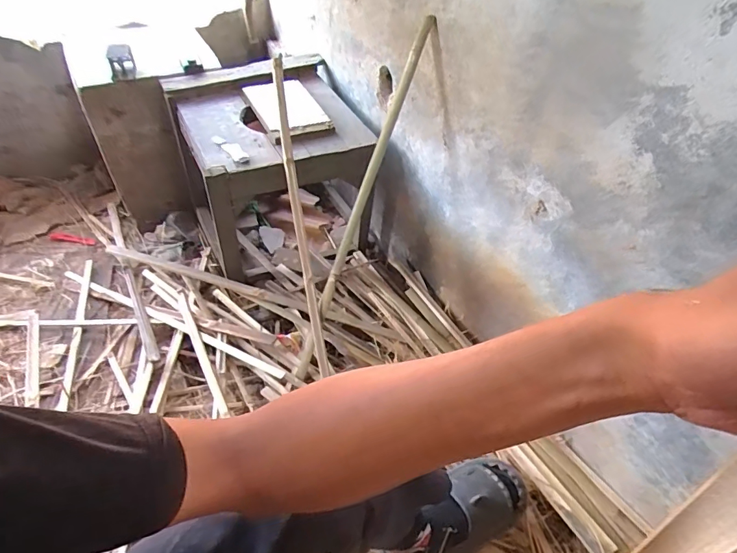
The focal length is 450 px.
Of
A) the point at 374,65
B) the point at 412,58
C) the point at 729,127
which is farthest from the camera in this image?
the point at 374,65

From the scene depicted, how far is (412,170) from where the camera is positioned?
1.102 meters

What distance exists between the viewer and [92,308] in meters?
1.134

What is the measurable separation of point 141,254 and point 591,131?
3.619 ft

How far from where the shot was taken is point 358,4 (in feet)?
3.309

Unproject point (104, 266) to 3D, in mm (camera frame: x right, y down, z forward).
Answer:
(-718, -27, 1223)

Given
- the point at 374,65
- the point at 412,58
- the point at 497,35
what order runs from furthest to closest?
the point at 374,65
the point at 412,58
the point at 497,35

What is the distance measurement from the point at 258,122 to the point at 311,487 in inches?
39.82

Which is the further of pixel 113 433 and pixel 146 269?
pixel 146 269

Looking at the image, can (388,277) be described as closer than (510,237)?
No

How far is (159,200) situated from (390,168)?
686 mm

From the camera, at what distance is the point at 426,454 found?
250mm

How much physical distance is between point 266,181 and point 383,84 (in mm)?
369

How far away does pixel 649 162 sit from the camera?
593 millimetres

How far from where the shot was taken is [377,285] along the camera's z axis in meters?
1.249

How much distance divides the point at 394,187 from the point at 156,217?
732mm

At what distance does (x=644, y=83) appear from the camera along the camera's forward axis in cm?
56.6

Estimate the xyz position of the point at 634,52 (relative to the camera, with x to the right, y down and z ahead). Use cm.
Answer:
(33.6, -28.4, 56.9)

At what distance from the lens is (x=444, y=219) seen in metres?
1.038

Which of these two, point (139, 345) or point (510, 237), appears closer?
point (510, 237)

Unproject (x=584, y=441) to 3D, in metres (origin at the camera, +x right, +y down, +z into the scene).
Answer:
(0.437, 0.333, 0.907)

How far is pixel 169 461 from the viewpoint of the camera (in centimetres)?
27.4

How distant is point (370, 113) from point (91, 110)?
2.221 ft
